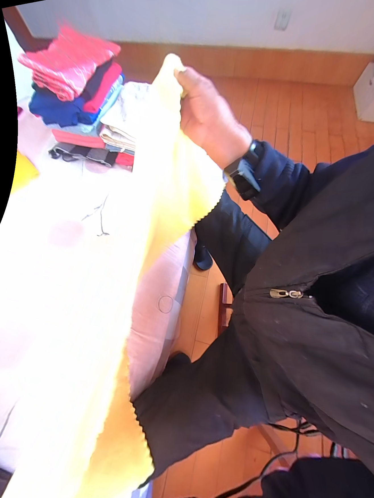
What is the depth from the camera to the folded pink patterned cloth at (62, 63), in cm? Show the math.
Edges: (114, 43), (60, 100)
Actual size across the line of sight ~ 21.2 cm
Size in the image = sqrt((114 - 60)**2 + (100 - 43)**2) = 79 px
Focal length ~ 190 px
Distance from the camera = focal length * actual size / size in the image = 190 * 21.2 / 79 = 51.0 cm
